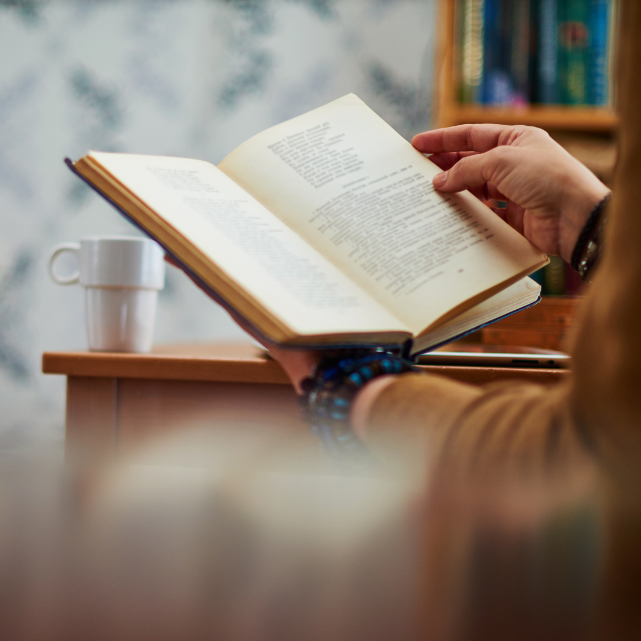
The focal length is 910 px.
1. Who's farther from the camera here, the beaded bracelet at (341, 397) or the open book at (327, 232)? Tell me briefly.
The open book, I'd say.
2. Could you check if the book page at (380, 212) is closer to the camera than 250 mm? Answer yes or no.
No.
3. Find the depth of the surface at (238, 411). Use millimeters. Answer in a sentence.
It's roughly 581 mm from the lens.
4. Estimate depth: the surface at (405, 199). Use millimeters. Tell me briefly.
577 mm.
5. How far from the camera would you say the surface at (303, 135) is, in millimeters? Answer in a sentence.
Its depth is about 603 mm.
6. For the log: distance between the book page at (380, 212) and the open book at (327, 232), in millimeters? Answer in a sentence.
My estimate is 36 mm.
